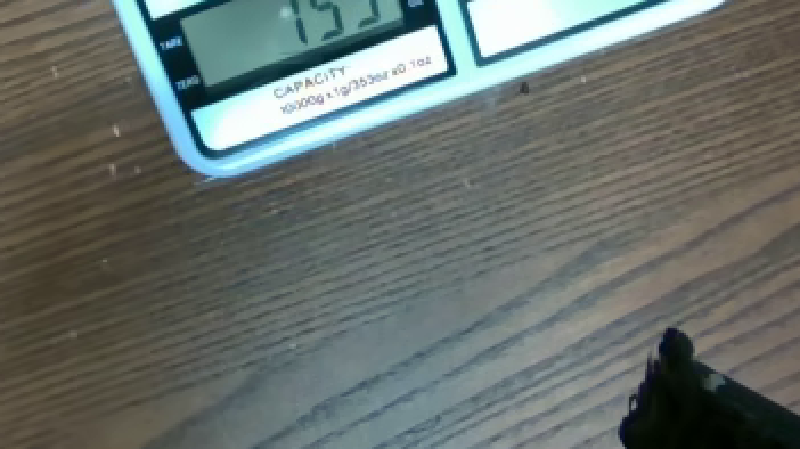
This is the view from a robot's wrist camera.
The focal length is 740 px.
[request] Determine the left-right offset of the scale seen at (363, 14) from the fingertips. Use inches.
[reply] right by 0.6 in
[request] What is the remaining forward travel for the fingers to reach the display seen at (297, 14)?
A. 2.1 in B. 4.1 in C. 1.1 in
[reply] B.
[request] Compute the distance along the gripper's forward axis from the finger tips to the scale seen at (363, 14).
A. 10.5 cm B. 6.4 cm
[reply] A.
